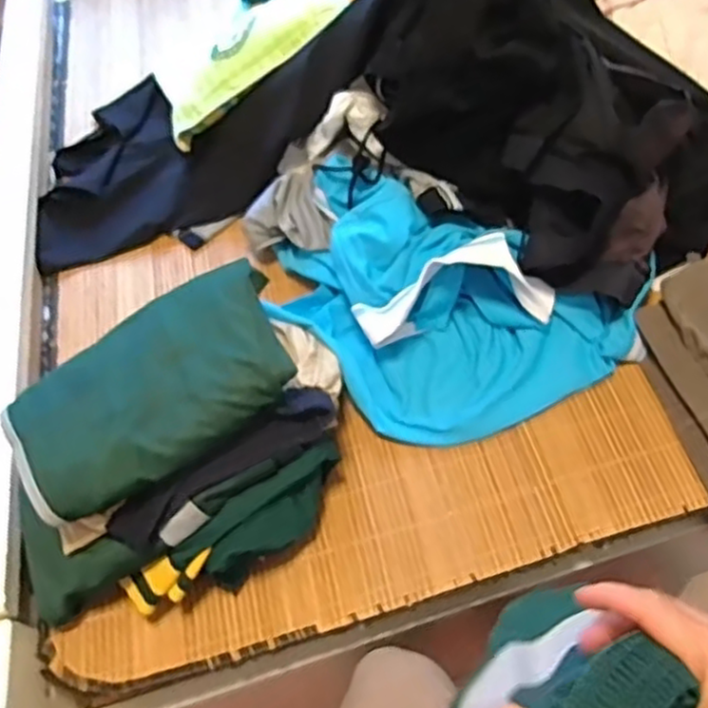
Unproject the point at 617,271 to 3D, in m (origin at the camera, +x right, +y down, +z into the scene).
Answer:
(0.290, -0.092, 0.738)

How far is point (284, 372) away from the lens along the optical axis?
0.655 metres

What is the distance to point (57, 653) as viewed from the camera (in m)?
0.693

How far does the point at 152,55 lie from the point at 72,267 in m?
0.439

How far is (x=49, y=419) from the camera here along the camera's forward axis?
2.138 feet

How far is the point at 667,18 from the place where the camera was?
0.839m

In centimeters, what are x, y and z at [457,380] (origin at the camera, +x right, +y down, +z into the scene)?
(12.0, 2.7, 78.4)

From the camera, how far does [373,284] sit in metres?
0.782

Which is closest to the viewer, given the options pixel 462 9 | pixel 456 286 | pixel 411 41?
pixel 462 9

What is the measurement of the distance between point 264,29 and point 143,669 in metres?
0.693

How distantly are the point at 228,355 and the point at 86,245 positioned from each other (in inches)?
15.29

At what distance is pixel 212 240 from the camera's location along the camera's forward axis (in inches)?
37.06

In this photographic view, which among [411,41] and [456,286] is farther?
[456,286]

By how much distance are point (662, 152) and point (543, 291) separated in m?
0.198

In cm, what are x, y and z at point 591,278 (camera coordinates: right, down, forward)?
(27.0, -8.6, 76.3)

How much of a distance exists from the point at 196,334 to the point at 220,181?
1.115 feet

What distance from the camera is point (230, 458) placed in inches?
26.03

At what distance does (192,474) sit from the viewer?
25.95 inches

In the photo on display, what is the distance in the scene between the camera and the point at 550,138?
72.7 centimetres

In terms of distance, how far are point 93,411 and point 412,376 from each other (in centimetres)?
32.0

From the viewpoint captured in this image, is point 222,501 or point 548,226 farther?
point 548,226

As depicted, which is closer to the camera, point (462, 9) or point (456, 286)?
point (462, 9)

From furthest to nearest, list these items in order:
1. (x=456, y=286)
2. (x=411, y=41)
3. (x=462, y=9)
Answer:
(x=456, y=286), (x=411, y=41), (x=462, y=9)
